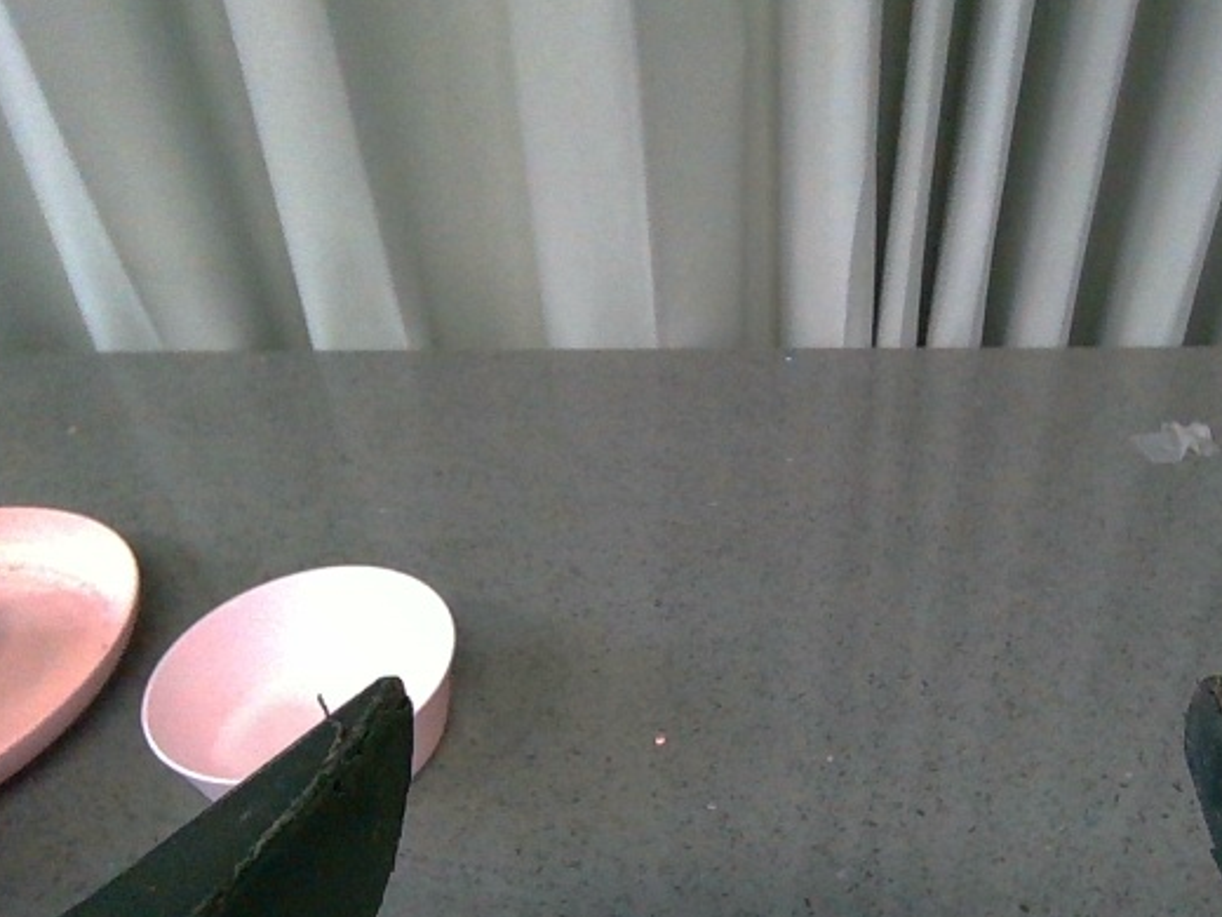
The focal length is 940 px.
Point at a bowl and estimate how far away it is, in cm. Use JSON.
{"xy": [285, 652], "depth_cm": 41.0}
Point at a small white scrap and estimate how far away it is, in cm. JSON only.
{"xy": [1178, 440], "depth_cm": 59.4}
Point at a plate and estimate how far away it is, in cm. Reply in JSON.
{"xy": [50, 574], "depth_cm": 47.5}
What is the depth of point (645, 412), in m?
0.627
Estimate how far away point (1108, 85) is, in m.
0.586
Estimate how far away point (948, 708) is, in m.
0.403
